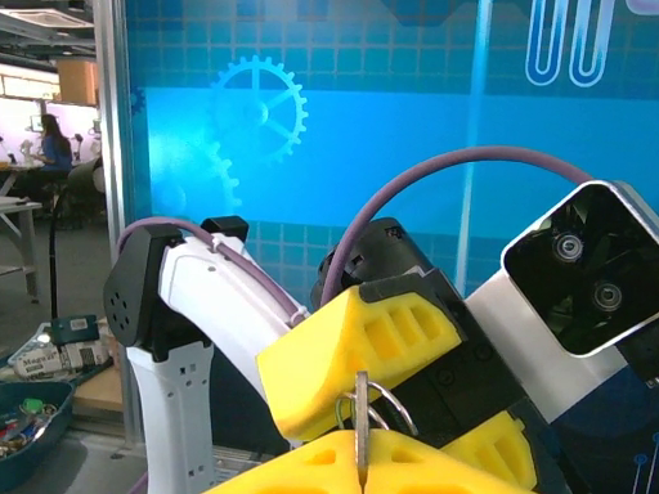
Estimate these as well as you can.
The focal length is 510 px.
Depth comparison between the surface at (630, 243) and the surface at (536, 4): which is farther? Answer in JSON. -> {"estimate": "surface at (536, 4)"}
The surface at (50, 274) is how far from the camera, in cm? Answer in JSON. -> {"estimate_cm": 373.8}
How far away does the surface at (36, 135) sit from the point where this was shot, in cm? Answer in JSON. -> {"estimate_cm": 507.2}
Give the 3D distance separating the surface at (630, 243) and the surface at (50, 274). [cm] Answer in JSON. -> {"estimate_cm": 417.2}
